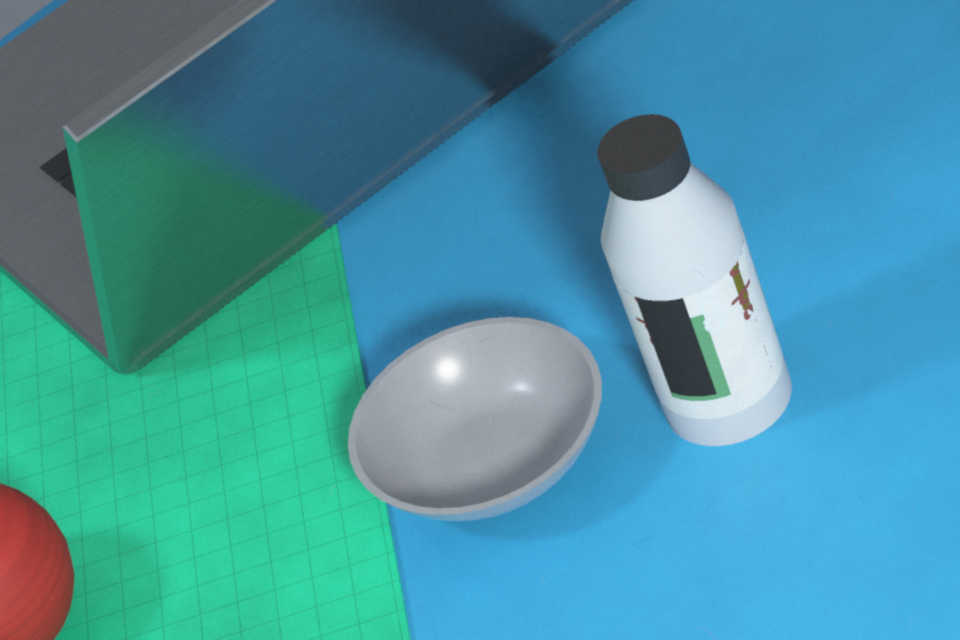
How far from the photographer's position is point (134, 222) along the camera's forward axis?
3.502 ft

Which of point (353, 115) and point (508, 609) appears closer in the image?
point (508, 609)

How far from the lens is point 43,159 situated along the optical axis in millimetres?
1291

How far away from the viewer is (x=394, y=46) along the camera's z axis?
111.3cm

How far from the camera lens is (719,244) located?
100.5 centimetres

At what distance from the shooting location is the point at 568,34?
1.243 meters

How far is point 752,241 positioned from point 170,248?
22.8 cm

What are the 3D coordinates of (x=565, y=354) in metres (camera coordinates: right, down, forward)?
(0.032, 0.013, 1.091)

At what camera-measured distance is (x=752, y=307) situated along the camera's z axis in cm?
103.1

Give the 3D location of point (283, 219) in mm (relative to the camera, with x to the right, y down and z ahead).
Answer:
(-80, -41, 1174)

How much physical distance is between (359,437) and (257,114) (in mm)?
127

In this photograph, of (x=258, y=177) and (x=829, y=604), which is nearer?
(x=829, y=604)

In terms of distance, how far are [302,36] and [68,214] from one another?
0.249 metres

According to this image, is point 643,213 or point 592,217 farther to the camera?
point 592,217

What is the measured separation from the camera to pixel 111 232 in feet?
3.476

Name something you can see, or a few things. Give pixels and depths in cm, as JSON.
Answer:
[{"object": "bowl", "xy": [476, 419], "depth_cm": 110.6}]

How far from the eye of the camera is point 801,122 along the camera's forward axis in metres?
1.178

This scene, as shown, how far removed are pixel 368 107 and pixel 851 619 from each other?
0.977ft
